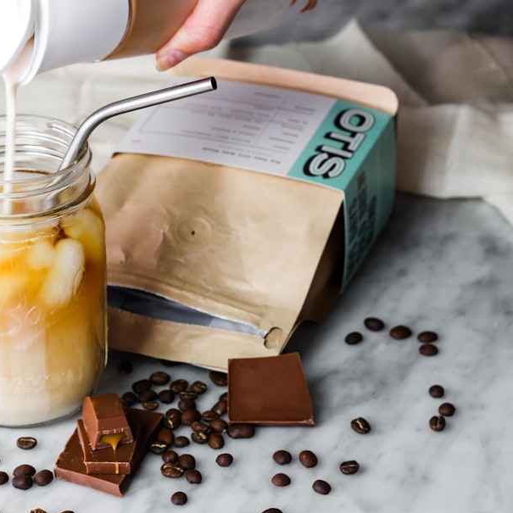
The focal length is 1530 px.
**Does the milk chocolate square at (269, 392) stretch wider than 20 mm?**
yes

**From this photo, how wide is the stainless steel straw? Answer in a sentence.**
The width of the stainless steel straw is 5 mm.

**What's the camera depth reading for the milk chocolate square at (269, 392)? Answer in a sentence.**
The photo places the milk chocolate square at (269, 392) at a depth of 701 mm.

